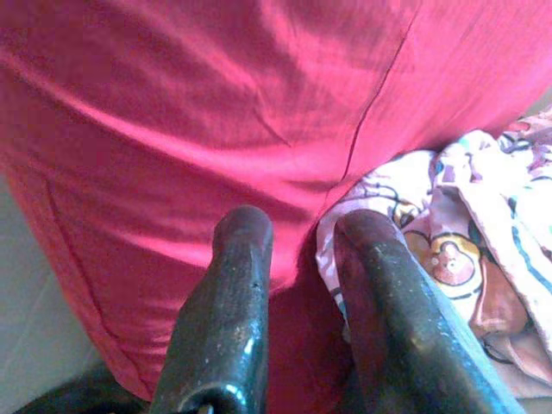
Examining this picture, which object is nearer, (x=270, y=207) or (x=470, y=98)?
(x=270, y=207)

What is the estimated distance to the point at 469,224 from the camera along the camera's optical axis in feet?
1.25

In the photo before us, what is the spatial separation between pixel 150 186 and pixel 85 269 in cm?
11.0

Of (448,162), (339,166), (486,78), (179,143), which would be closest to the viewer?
(179,143)

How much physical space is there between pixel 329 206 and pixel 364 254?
37.8 centimetres

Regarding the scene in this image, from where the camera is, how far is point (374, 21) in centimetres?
22.1

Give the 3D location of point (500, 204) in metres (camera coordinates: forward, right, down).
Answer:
(0.379, 0.248, -0.003)

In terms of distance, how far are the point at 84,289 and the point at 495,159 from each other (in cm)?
62.5

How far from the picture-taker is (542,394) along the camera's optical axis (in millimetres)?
346

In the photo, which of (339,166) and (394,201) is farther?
(394,201)

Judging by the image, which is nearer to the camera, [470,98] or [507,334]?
[507,334]

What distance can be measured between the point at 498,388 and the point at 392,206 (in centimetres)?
41.6

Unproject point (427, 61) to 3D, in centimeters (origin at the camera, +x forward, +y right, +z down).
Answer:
(30.4, 13.4, -13.0)

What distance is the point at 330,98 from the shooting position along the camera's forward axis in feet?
0.83

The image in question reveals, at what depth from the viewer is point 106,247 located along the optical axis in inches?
9.79

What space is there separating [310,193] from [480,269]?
19.7cm

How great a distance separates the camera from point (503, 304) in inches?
13.69

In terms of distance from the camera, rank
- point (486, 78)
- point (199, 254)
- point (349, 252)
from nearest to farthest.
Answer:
point (349, 252), point (199, 254), point (486, 78)

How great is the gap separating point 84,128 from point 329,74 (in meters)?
0.15

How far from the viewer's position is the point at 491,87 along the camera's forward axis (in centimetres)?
46.7

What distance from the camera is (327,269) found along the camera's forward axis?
0.45 metres

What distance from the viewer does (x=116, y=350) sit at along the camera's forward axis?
0.39 meters

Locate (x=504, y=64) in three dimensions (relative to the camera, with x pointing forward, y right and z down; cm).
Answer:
(42.6, 28.4, -17.9)
